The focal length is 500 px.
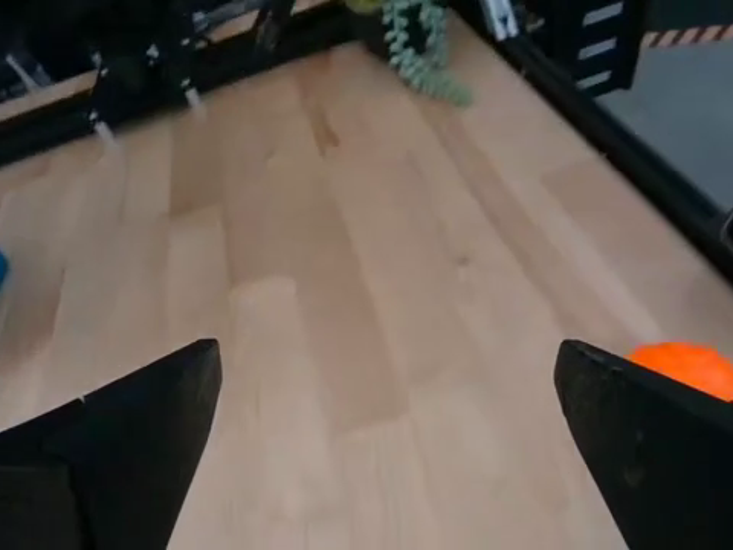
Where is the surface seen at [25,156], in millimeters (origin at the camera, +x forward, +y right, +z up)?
(542, -388, 134)

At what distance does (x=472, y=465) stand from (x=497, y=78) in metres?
0.34

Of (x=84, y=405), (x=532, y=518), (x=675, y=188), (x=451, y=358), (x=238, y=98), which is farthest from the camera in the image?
(x=238, y=98)

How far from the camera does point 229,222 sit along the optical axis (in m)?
0.40

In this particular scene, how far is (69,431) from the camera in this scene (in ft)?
0.20

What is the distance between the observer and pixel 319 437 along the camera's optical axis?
10.45 inches

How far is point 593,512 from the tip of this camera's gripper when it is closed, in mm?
166

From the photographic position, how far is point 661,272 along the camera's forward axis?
0.29 metres

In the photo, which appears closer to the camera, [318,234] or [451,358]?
[451,358]

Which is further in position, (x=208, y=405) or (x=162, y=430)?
(x=208, y=405)

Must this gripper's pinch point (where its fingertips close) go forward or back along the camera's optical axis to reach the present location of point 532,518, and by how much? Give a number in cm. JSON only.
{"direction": "forward", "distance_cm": 11.2}

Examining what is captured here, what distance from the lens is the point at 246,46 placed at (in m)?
0.54

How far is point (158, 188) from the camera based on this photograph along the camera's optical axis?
1.467 feet

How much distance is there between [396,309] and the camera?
1.013 ft

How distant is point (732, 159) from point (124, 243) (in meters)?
1.55

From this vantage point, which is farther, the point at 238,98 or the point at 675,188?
the point at 238,98

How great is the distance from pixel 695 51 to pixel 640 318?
74.73 inches

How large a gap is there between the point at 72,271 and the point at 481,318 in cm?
33.1

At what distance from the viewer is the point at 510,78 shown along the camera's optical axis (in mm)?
441

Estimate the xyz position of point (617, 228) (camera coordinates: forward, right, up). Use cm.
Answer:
(31.4, 15.6, 2.9)

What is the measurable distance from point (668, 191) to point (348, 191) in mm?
216

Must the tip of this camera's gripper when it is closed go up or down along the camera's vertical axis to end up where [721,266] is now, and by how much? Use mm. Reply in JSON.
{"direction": "up", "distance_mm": 25}

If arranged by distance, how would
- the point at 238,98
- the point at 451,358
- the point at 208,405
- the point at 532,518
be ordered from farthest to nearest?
the point at 238,98 → the point at 451,358 → the point at 532,518 → the point at 208,405

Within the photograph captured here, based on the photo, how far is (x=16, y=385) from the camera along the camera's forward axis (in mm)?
332

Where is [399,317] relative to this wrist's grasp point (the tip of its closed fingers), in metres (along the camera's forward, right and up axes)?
(0.195, 0.014, -0.006)

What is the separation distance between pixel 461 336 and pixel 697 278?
0.13 meters

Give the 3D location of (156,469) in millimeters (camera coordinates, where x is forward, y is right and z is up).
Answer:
(78, -34, -31)
